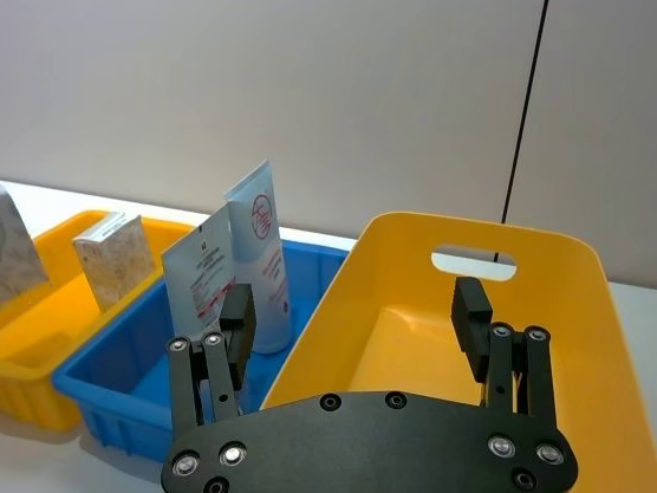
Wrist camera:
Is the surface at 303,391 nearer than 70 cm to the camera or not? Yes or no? Yes
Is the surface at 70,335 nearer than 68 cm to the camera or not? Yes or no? Yes
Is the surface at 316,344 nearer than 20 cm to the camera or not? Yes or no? No
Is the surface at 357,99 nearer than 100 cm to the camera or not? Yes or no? Yes
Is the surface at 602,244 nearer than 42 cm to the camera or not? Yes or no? No
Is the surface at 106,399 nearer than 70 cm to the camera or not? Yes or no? Yes
